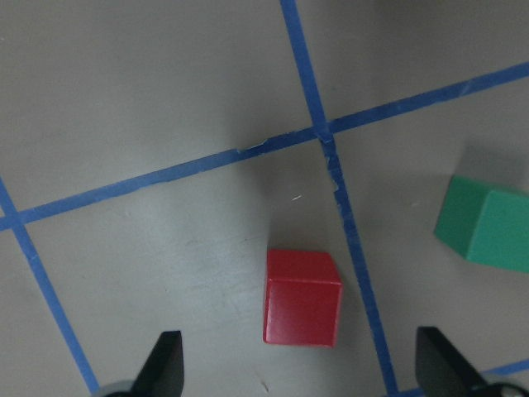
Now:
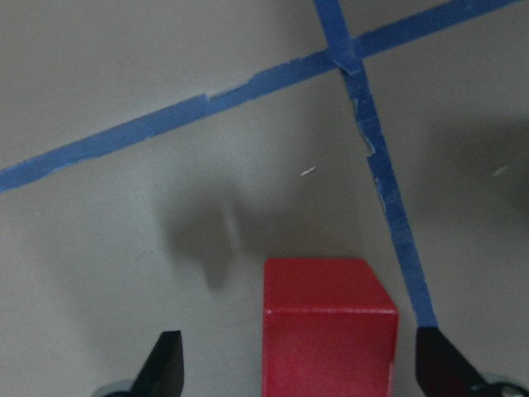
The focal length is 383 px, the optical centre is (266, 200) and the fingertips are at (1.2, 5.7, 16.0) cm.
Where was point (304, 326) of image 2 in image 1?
[288, 290]
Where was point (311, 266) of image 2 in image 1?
[295, 255]
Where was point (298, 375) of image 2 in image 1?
[283, 319]
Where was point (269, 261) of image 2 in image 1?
[271, 250]
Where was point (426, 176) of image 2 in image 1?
[369, 205]
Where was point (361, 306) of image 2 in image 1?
[322, 279]
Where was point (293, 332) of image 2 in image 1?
[282, 293]
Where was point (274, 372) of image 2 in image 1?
[269, 318]
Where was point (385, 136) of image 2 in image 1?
[345, 179]
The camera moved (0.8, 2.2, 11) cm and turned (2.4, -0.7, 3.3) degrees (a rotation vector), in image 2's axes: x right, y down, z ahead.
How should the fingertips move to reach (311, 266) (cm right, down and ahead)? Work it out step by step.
In image 1: (295, 255)
Lens distortion: small
Without the rotation = (295, 255) rotated by (-2.4, 0.7, -3.3) degrees = (304, 270)
Parallax in x = 304 - 311 = -7 px, too small to triangulate
Estimated depth ≈ 17.6 cm
Right of the camera = (x - centre x) · depth / focal length = (311 - 266) · 17.6 / 383 = 2.1 cm
Down from the camera = (y - centre y) · depth / focal length = (266 - 200) · 17.6 / 383 = 3.0 cm
From the fingertips = (right, down, depth) - fingertips = (2.1, 3.0, 17.6) - (1.2, 5.7, 16.0) = (0.9, -2.7, 1.6) cm
If I closed now, would that point be between the fingertips? no
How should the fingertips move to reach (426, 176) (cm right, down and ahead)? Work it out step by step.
In image 1: (369, 205)
Lens distortion: small
Without the rotation = (369, 205) rotated by (-2.4, 0.7, -3.3) degrees = (375, 215)
Parallax in x = 375 - 426 = -51 px
Pixels from centre = 375 - 266 = 109 px
Depth = (focal length · move right - pixels from centre · move ahead) / parallax = (383 · 0.8 - 109 · 11) / (-51) = (306.4 - 1199) / (-51) = -892.6 / (-51) = 17.5 cm
Right of the camera = (x - centre x) · depth / focal length = (426 - 266) · 17.5 / 383 = 7.3 cm
Down from the camera = (y - centre y) · depth / focal length = (176 - 200) · 17.5 / 383 = -1.1 cm
From the fingertips = (right, down, depth) - fingertips = (7.3, -1.1, 17.5) - (1.2, 5.7, 16.0) = (6.1, -6.8, 1.5) cm
If I closed now, would that point be between the fingertips? no
